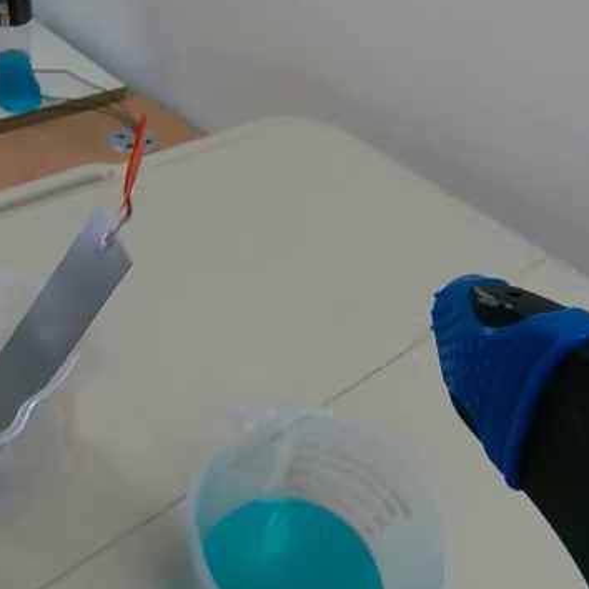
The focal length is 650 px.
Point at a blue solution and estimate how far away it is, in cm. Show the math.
Position in the image: (17, 90)
Opposite edges: (18, 50), (18, 112)
Size in the image = 112 - 50 = 62 px
Physical size ≈ 8.9 cm
Depth = focal length × physical size / size in the image = 650 × 8.9 / 62 = 93.3 cm
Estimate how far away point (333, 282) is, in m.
0.451
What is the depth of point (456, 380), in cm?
11.0
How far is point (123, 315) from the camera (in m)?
0.410
